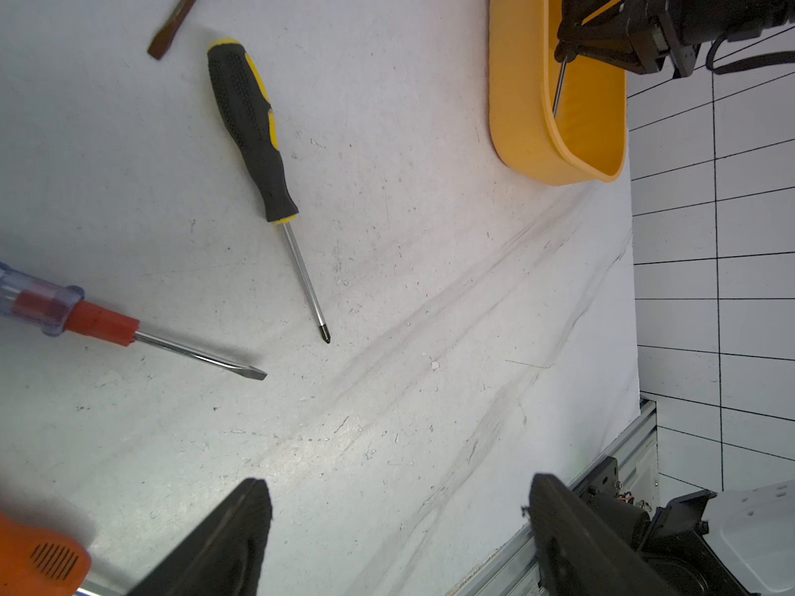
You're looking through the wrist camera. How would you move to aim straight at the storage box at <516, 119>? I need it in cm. 11.0 centimetres to the right, 8.7 centimetres up
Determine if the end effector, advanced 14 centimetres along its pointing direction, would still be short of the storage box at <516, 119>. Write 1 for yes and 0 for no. 1
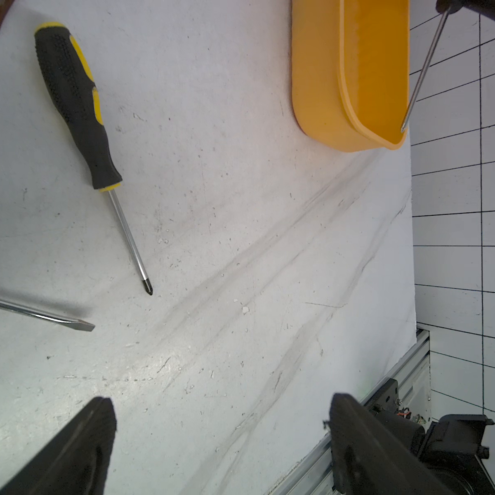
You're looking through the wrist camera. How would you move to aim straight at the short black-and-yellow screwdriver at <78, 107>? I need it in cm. 7.3 centimetres to the left, 8.3 centimetres up
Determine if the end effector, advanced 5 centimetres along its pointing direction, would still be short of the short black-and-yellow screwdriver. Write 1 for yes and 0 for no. 1
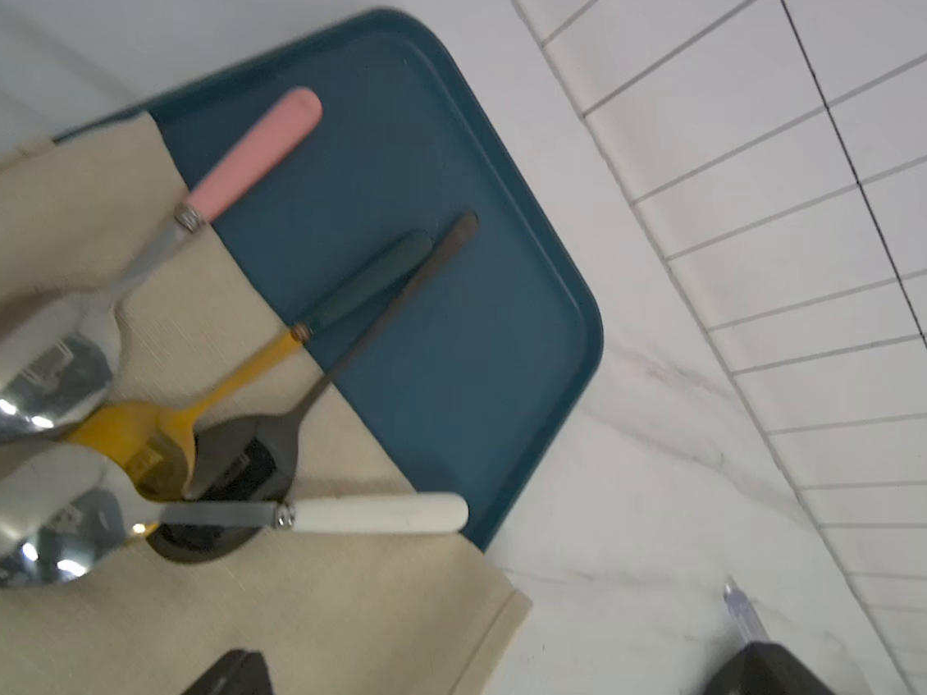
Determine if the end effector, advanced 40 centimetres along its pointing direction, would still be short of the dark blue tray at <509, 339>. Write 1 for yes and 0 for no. 0
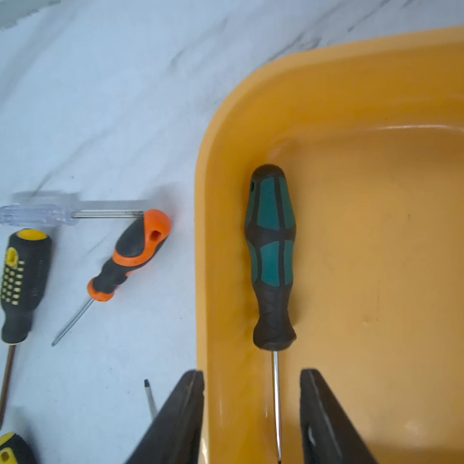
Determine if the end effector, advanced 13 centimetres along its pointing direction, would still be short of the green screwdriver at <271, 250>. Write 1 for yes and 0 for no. 0
